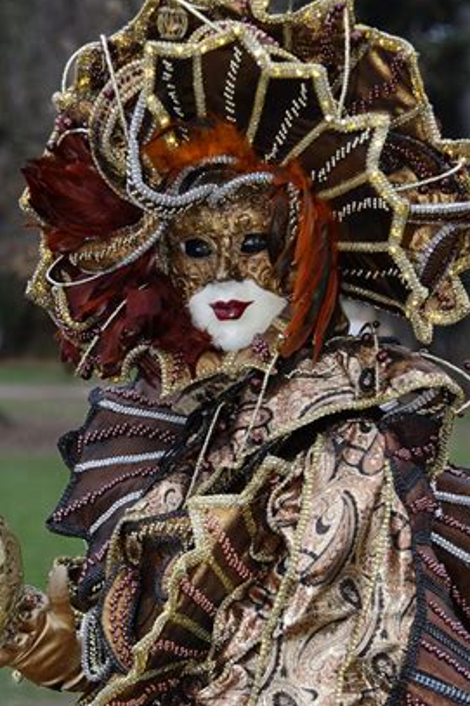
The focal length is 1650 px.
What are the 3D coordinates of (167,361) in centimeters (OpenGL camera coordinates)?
(-12, -2, -299)

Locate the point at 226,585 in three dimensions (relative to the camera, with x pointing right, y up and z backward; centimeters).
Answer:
(-1, -38, -266)

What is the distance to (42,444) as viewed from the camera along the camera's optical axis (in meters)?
19.0

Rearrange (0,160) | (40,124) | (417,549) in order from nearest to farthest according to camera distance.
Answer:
1. (417,549)
2. (40,124)
3. (0,160)

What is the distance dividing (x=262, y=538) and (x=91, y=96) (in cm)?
87

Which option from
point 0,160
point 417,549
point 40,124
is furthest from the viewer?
point 0,160

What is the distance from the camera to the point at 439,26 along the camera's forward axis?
24.9m

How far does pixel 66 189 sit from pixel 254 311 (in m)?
0.42

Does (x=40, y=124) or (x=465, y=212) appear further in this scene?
(x=40, y=124)

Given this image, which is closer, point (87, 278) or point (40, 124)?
point (87, 278)

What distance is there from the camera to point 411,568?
2.61 m

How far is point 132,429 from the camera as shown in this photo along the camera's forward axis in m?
3.10

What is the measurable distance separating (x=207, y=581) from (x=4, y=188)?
23.6 m

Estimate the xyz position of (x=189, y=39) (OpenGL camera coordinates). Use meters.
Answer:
(-0.08, 0.53, -2.82)

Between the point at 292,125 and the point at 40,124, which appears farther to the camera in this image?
the point at 40,124

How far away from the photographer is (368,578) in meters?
2.58

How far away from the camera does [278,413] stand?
9.18ft

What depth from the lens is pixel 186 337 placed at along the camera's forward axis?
2975 millimetres

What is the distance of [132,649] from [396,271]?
0.79 meters

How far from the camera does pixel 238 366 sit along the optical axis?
2.87 m

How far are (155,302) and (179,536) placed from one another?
0.46 meters

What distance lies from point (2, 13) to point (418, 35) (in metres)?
8.42

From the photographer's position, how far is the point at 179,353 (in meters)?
2.98
